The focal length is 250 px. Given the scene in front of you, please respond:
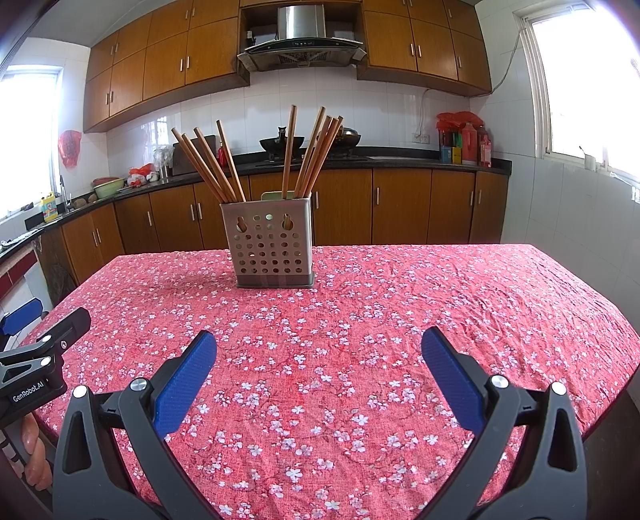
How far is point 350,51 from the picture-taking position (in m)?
1.231

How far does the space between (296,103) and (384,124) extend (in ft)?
2.412

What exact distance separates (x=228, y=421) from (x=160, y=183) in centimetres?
176.5

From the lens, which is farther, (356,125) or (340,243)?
(356,125)

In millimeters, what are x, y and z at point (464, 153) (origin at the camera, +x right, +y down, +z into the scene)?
(1145, -847, 1580)

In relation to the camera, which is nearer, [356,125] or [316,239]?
[316,239]

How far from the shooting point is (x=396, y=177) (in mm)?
1426

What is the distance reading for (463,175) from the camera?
1.420 metres

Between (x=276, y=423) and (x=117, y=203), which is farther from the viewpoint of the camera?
(x=117, y=203)

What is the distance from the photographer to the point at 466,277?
39.0 cm

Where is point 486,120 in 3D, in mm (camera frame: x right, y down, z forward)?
(1446, -1213, 1521)

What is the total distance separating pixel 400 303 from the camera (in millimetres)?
339

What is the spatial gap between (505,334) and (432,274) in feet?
0.607

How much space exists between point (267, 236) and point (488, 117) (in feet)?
7.325

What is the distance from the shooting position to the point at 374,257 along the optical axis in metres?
0.480

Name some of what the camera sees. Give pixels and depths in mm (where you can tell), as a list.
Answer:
- red tablecloth (400,304): 332 mm
- grey holder (270,244): 358 mm
- chopsticks (308,160)

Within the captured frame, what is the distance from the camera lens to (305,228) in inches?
13.55

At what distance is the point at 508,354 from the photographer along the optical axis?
0.214m
